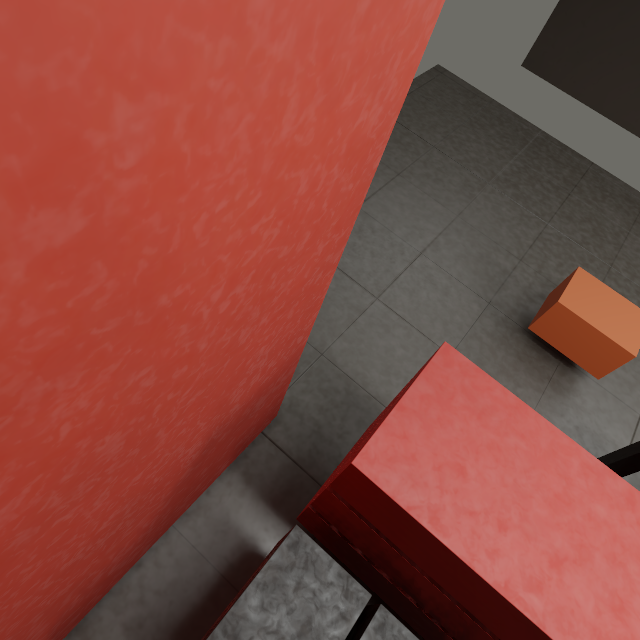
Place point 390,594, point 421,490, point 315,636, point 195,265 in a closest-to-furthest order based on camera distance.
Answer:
point 195,265, point 421,490, point 315,636, point 390,594

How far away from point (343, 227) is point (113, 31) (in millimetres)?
750

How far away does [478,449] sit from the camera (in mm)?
1209

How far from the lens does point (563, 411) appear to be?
97.52 inches

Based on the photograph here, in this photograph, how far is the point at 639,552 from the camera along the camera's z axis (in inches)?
45.54

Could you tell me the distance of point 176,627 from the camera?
63.65 inches

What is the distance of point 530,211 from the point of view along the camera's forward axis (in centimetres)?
335.4

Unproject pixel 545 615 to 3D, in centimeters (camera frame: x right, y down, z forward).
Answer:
(49.3, 64.6, 102.8)

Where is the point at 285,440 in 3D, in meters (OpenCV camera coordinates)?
(-0.151, 0.527, 2.056)

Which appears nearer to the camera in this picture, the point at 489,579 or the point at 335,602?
the point at 489,579

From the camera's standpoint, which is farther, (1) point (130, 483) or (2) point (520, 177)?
(2) point (520, 177)

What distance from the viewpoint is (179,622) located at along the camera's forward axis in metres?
1.626

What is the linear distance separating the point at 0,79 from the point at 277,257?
57.2 centimetres

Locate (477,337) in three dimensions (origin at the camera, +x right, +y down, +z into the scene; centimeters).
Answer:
(87.7, 9.7, 261.6)

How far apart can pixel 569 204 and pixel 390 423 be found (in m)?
3.079

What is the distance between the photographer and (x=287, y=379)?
67.88 inches

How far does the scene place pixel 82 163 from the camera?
371 millimetres

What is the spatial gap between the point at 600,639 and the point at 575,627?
0.059 meters

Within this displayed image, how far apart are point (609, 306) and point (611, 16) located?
3085 millimetres

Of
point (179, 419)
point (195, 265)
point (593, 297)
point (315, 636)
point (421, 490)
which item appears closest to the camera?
point (195, 265)

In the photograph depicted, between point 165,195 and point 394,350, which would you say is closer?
point 165,195

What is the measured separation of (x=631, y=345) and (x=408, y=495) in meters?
1.800

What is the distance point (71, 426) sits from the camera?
2.094 feet
